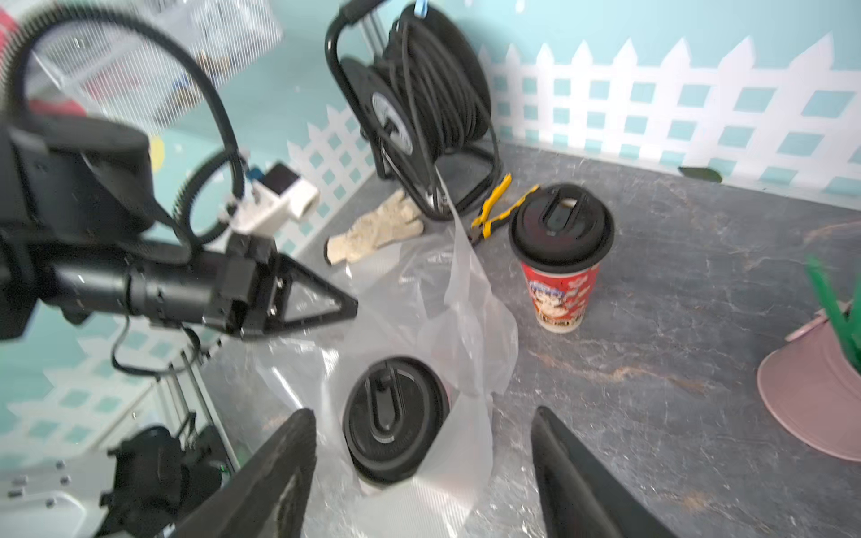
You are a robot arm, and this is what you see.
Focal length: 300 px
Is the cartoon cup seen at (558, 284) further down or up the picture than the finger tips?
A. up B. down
A
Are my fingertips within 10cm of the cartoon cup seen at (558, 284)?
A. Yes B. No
B
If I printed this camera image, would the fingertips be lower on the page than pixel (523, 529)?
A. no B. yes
A
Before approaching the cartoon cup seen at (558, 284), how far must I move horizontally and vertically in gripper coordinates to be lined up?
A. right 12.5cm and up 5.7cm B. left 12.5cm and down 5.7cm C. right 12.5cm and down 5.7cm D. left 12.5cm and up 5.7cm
C
